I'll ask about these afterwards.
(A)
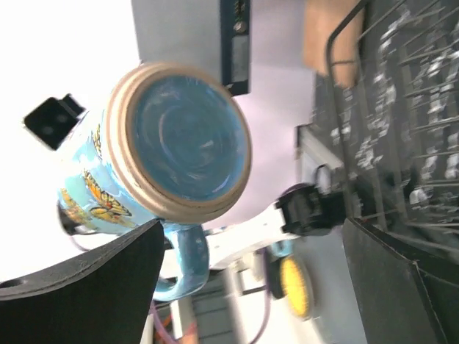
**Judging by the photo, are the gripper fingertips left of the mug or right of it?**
right

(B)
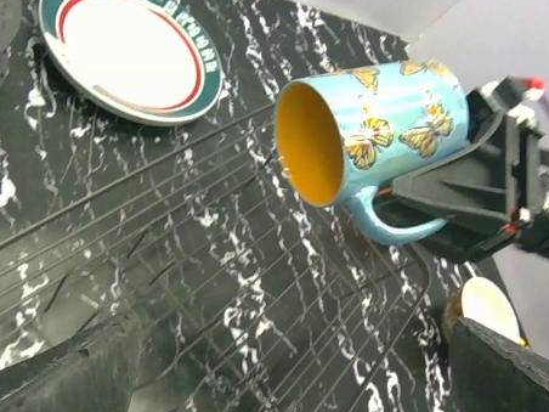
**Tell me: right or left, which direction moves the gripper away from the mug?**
left

